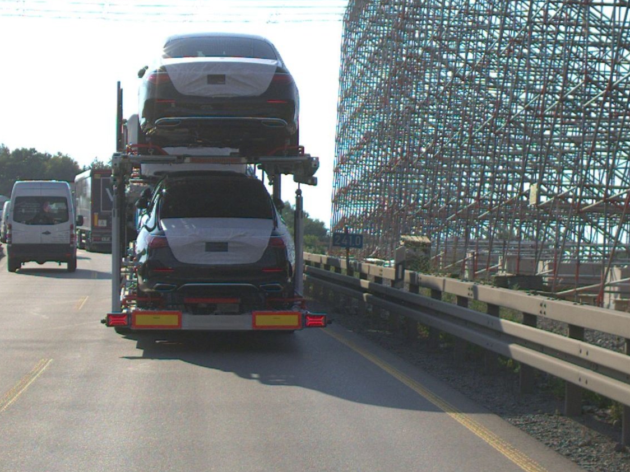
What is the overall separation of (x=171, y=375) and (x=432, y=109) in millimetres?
54956

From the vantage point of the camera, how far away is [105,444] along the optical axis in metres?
13.1

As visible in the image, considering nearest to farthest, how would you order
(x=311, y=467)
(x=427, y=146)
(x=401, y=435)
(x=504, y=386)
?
(x=311, y=467) < (x=401, y=435) < (x=504, y=386) < (x=427, y=146)

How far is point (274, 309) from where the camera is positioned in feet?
73.2

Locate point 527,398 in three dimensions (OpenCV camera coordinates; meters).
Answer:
(1.84, 1.40, 16.74)

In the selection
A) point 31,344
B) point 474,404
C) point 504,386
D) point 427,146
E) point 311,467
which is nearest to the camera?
point 311,467

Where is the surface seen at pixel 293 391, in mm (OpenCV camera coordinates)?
(-187, 1385, 17272)

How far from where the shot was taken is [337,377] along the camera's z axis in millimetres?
18936

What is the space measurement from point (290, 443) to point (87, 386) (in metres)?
4.66

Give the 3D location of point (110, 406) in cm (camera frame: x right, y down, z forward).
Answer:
(-169, 140, 1580)

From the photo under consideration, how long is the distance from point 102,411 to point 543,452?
13.2 ft

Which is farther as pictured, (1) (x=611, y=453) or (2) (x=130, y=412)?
(2) (x=130, y=412)

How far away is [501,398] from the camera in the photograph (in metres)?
16.9

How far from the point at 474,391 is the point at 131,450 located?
5.29 m

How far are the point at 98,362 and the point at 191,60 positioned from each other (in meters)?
3.63

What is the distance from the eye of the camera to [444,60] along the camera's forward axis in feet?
232

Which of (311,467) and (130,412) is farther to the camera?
(130,412)

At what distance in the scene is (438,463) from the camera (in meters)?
12.3

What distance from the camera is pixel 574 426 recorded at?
14.5m

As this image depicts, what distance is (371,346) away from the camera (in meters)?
23.5

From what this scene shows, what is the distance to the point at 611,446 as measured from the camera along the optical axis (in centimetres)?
1316

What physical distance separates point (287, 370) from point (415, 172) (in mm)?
58904
